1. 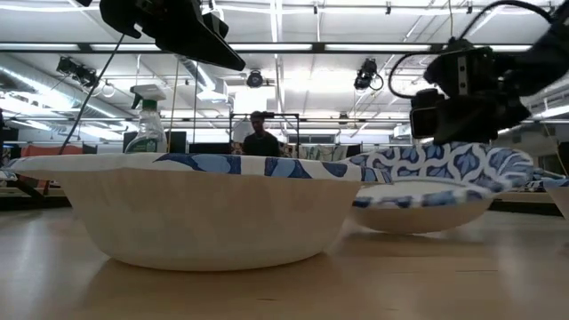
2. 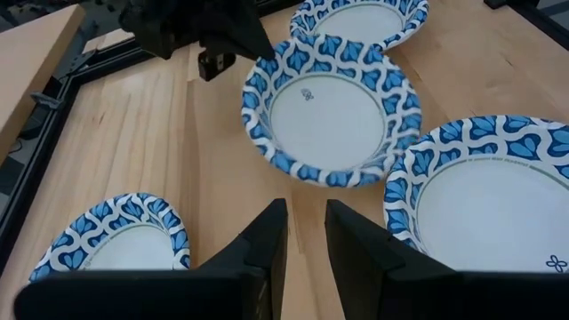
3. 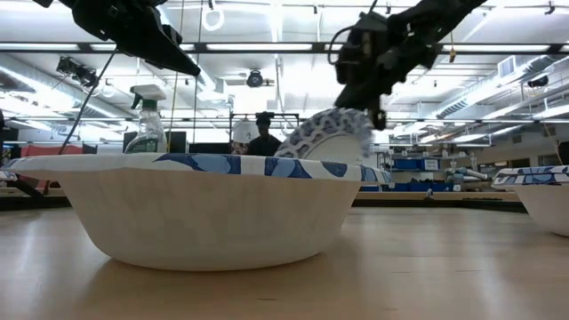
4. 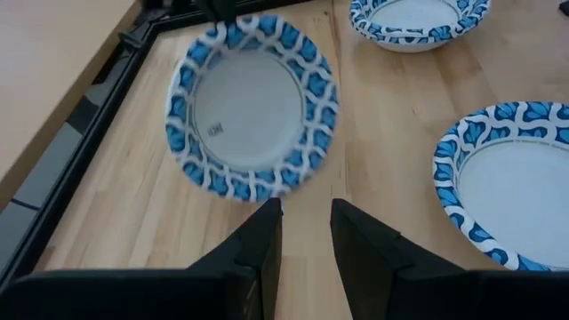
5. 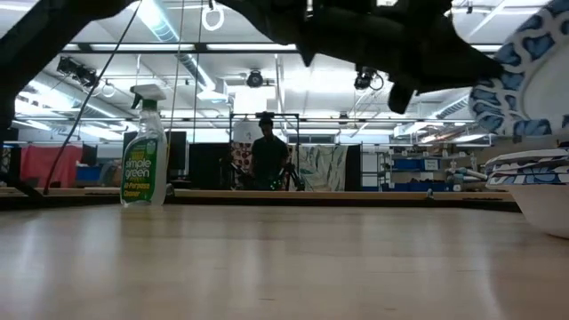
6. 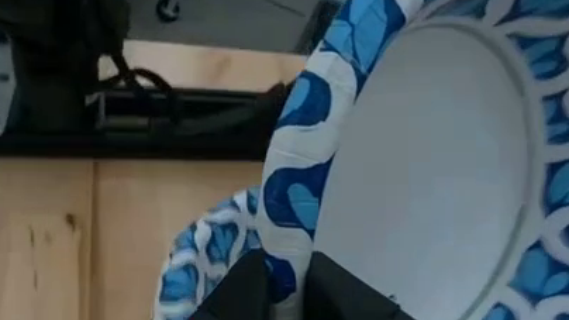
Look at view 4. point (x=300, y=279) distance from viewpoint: 28 centimetres
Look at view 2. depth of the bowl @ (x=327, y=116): 30 centimetres
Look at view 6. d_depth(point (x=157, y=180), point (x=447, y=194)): 15 centimetres
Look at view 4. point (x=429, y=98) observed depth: 37 centimetres
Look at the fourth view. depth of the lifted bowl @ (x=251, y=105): 28 centimetres
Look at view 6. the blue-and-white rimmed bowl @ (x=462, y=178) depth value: 17 centimetres
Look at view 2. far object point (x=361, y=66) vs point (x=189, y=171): point (x=189, y=171)
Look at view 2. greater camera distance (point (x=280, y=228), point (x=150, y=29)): point (x=150, y=29)
